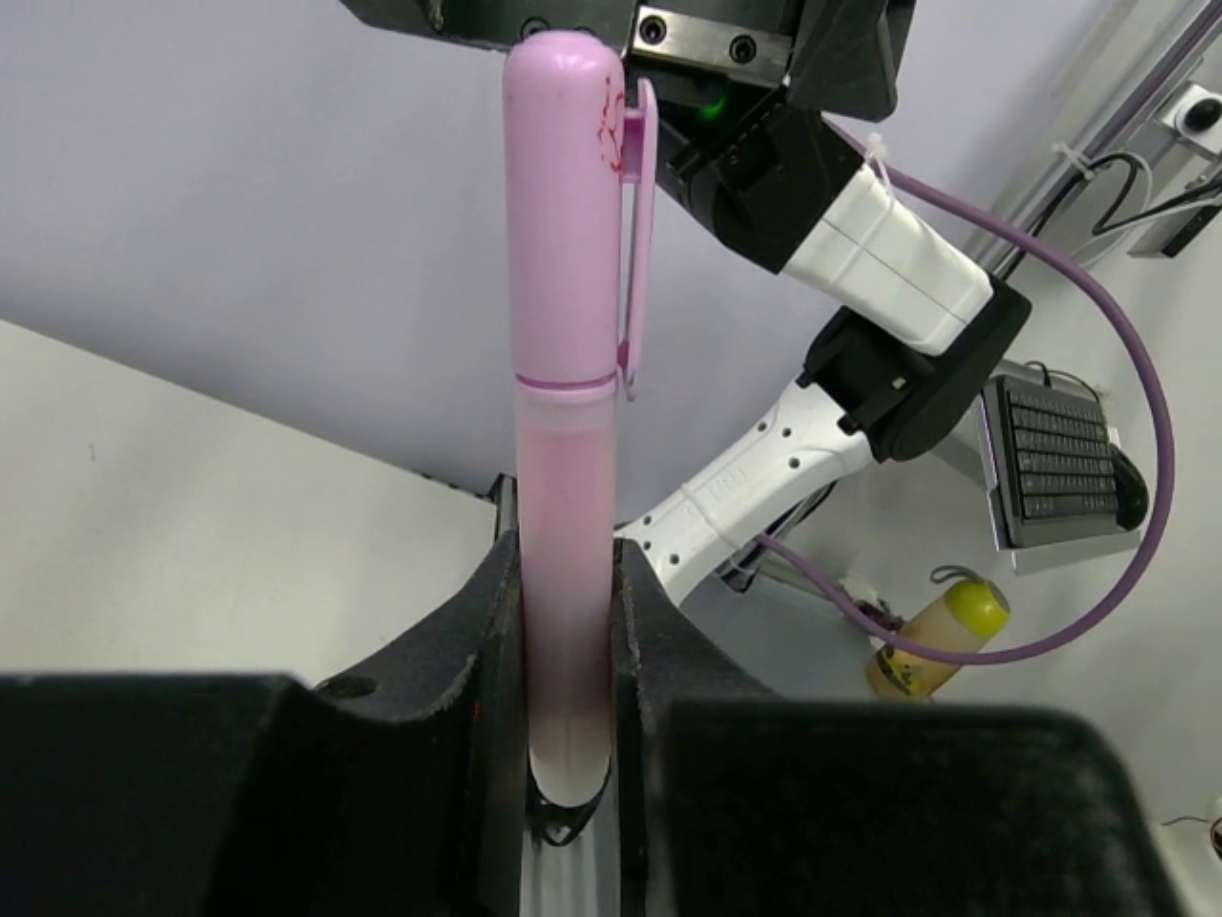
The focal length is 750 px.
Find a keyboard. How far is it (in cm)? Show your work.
Location: (1051, 434)
Edges: (1040, 384), (1066, 538)
Apparent size = sqrt((1066 - 1040)^2 + (538 - 384)^2) = 156 px
Real size ≈ 14.5 cm
Distance = focal length * real size / apparent size = 750 * 14.5 / 156 = 69.7 cm
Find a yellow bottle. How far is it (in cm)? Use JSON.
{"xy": [969, 612], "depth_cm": 79.3}
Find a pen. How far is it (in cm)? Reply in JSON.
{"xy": [579, 144], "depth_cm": 8.4}
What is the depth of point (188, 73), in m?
0.58
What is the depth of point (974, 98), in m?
0.67
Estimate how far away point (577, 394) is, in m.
0.10
